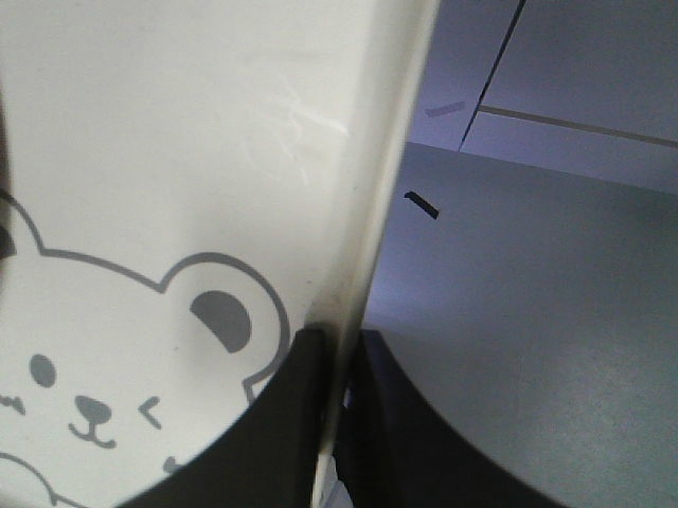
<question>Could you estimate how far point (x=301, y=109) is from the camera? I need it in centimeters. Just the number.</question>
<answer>11.7</answer>
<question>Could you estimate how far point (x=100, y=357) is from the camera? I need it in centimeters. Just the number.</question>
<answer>14.6</answer>
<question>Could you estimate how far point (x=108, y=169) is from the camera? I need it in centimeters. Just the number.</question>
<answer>13.1</answer>
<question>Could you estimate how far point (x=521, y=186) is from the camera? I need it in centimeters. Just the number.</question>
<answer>108.3</answer>
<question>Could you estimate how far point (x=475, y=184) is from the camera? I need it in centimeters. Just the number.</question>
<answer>109.8</answer>
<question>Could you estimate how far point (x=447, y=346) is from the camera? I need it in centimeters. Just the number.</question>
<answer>110.7</answer>
